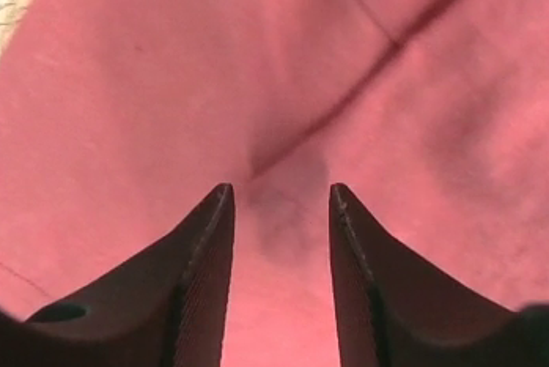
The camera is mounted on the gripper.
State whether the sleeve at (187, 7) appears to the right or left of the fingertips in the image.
left
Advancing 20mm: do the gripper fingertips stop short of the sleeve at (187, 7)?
yes
